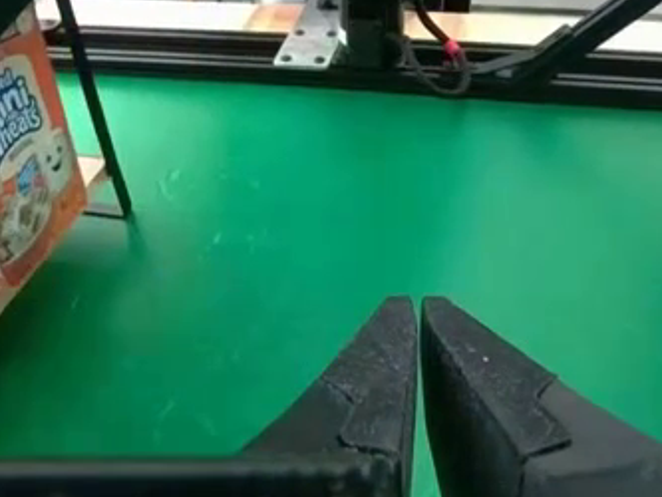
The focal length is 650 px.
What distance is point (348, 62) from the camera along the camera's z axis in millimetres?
557

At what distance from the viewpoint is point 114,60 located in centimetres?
59.0

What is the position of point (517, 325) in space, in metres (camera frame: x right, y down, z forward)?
(0.106, 0.043, 0.363)

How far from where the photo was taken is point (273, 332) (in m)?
0.368

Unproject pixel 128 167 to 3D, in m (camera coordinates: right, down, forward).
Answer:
(-0.152, -0.061, 0.487)

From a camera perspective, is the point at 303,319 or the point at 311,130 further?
the point at 311,130

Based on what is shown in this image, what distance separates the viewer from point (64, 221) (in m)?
0.364

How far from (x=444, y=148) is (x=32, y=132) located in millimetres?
292

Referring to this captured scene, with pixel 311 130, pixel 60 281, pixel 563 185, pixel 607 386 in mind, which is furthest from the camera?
pixel 311 130

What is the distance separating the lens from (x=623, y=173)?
0.458m

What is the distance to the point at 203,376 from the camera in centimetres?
34.9

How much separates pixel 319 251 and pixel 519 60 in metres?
0.251

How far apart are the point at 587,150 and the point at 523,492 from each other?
470mm

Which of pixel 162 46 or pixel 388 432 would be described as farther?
pixel 162 46

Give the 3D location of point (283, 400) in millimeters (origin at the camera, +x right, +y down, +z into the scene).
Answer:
(-24, 77, 335)

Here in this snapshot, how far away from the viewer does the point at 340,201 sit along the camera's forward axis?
0.448 meters

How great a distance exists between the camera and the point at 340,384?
0.074m

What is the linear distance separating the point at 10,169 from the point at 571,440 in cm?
30.8

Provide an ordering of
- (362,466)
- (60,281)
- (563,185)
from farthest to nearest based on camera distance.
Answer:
(563,185) → (60,281) → (362,466)

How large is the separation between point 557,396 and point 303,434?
0.028m

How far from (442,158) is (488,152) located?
0.037 meters

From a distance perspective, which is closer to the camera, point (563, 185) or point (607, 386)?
point (607, 386)

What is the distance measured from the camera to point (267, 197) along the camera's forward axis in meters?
0.455
